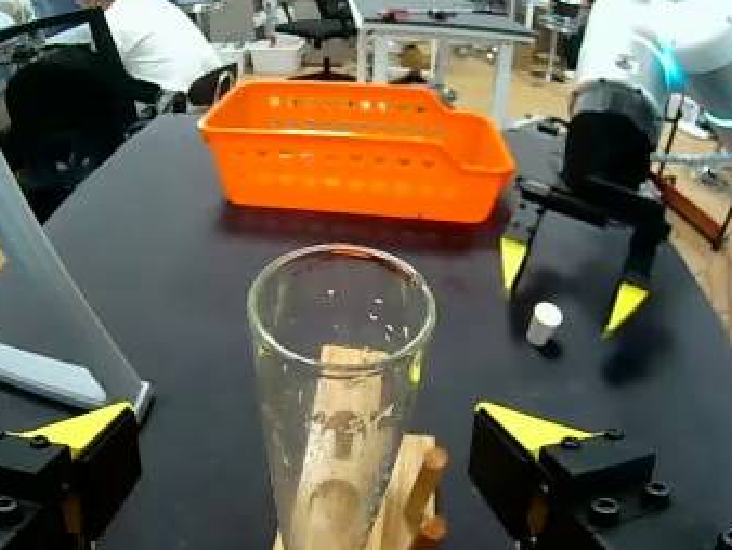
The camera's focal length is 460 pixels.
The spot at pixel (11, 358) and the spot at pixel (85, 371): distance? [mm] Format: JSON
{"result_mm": 66}
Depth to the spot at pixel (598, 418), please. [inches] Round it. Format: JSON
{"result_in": 11}
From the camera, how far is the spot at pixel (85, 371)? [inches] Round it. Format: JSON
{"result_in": 10}
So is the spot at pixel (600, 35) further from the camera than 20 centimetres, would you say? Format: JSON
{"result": true}
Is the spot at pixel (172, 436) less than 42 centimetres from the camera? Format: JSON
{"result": true}
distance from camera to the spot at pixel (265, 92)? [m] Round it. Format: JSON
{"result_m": 0.49}
